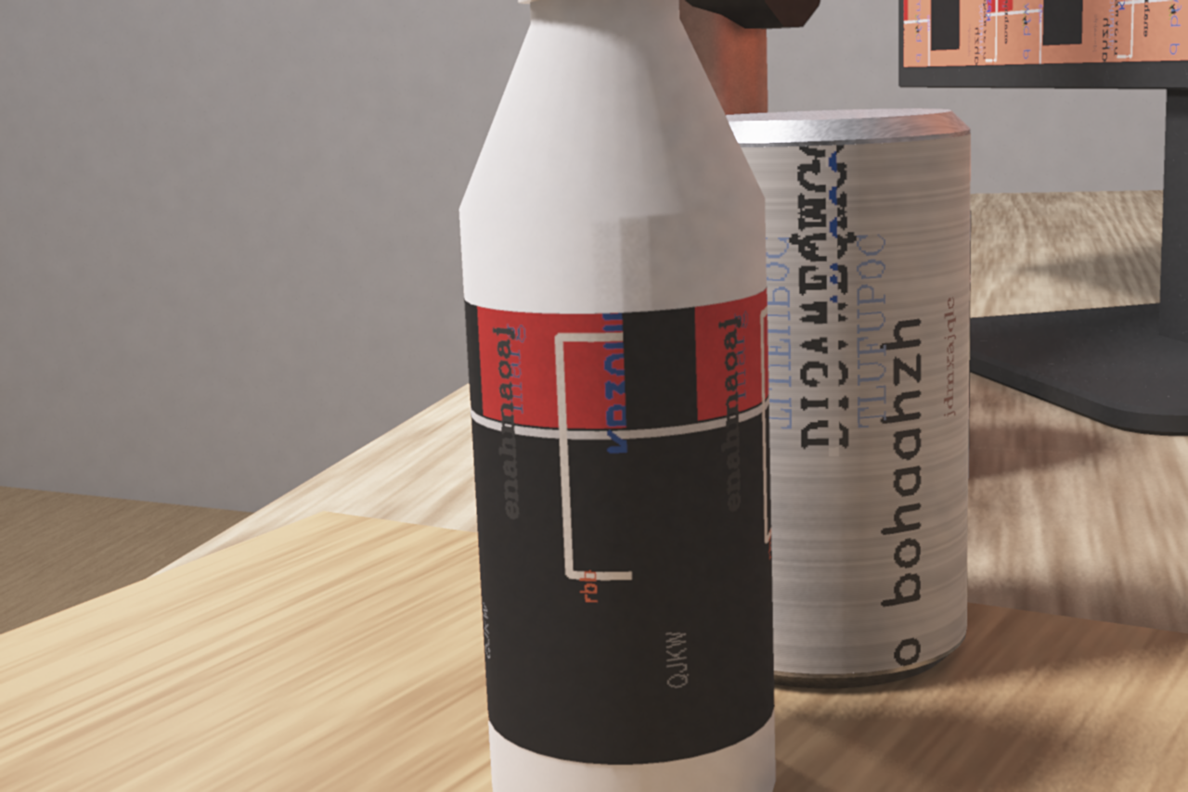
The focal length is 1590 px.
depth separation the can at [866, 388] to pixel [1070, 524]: 0.133 meters
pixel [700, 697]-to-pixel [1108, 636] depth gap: 0.092 meters
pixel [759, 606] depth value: 0.286 meters
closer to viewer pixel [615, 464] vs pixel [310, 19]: pixel [615, 464]
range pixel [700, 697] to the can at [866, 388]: 0.083 meters
